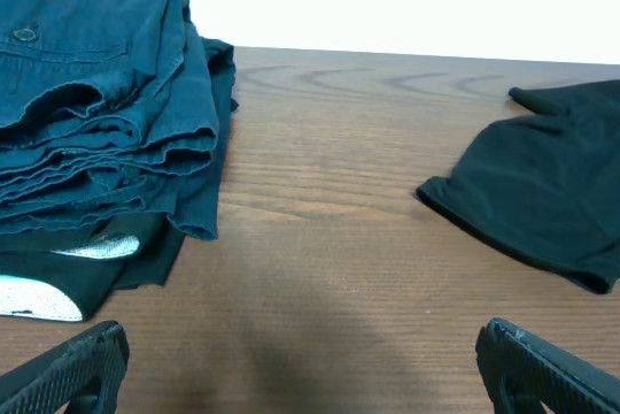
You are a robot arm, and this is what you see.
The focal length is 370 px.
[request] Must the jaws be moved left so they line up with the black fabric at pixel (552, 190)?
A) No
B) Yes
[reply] A
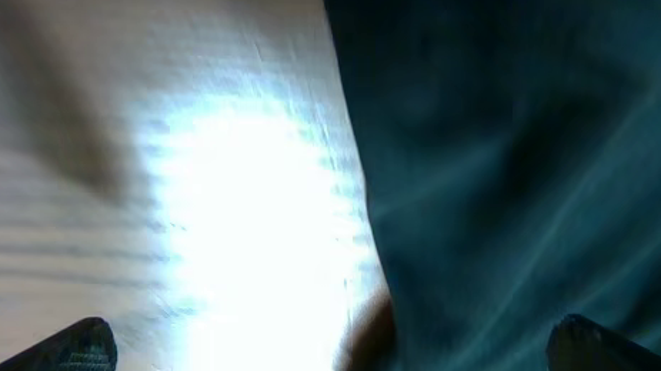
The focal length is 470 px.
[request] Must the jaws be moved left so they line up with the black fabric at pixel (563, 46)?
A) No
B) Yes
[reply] A
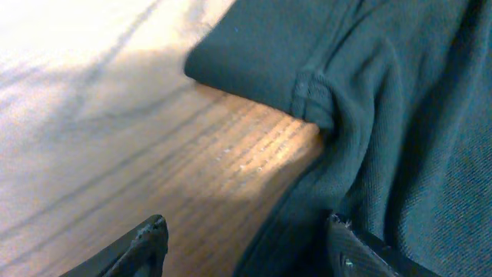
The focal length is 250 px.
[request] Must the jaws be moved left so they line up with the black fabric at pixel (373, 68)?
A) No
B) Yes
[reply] A
